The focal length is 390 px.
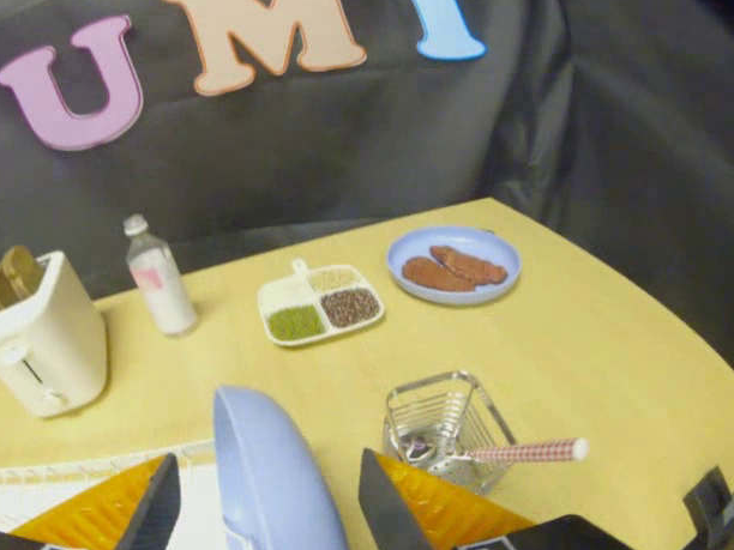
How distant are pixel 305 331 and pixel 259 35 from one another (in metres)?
0.637

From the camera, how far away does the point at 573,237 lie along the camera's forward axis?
3.738ft

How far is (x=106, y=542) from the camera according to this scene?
0.058m

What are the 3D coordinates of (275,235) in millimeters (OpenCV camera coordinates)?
(-205, -105, 870)

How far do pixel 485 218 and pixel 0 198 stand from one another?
3.400ft

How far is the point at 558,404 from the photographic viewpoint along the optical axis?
38.9 cm

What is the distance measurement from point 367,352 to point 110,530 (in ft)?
1.391

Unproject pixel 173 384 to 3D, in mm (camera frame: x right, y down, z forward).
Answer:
(-242, 159, 435)

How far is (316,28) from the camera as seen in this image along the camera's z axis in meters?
0.635

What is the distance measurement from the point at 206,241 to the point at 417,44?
0.706 meters

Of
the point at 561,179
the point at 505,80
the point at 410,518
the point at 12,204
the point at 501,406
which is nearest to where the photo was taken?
the point at 410,518

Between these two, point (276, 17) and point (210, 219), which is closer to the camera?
point (276, 17)

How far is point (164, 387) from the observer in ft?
1.407

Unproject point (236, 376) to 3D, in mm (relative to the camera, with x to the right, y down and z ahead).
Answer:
(-158, 145, 450)

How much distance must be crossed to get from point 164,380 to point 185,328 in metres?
0.106

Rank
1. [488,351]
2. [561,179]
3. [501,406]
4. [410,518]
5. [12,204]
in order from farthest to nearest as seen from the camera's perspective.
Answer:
[561,179] → [12,204] → [488,351] → [501,406] → [410,518]

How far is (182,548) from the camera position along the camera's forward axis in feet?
0.775

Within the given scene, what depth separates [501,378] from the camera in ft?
1.417

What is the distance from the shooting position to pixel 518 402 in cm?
39.8

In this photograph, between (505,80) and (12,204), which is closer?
(12,204)

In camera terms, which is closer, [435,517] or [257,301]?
[435,517]

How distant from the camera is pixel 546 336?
492mm

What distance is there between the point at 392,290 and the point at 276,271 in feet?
0.705
